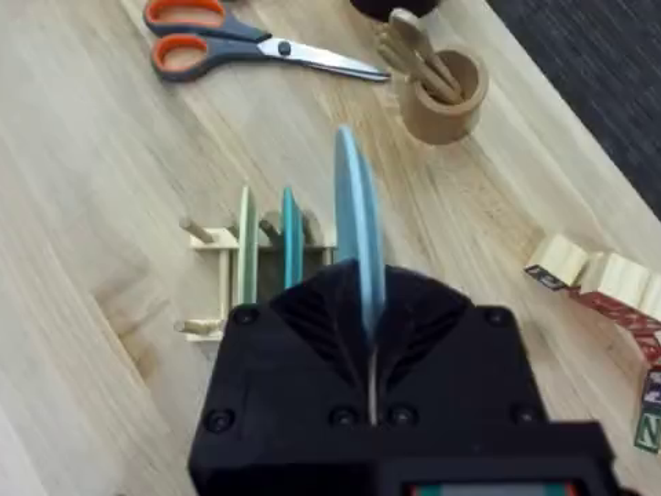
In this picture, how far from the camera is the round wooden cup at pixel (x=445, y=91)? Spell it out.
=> Three hundred seventy-one millimetres.
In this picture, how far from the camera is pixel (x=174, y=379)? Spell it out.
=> Three hundred eighty-two millimetres.
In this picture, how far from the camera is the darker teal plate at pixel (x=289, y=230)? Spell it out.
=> Two hundred ninety-two millimetres.
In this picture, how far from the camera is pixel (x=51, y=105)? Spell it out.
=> Four hundred twenty-five millimetres.
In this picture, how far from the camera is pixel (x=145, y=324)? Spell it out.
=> Three hundred ninety millimetres.
